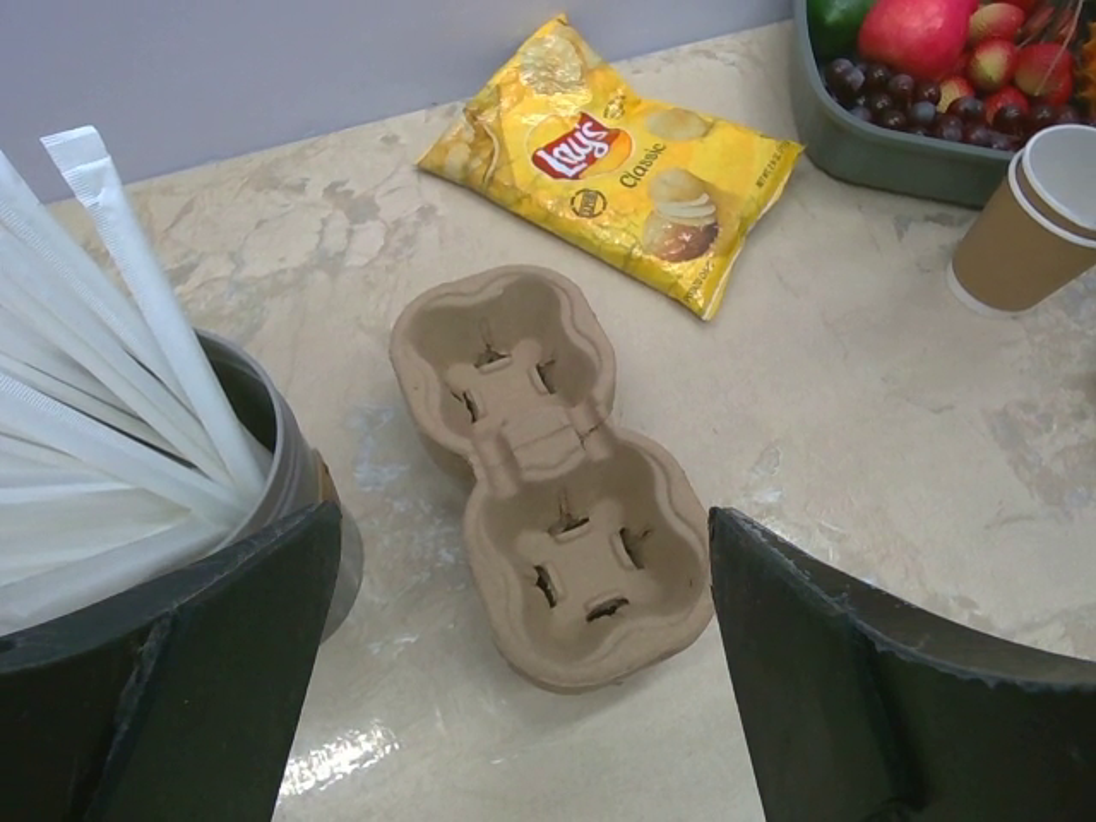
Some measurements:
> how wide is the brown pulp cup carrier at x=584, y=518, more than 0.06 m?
Yep
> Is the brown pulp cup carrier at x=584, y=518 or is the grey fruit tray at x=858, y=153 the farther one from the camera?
The grey fruit tray
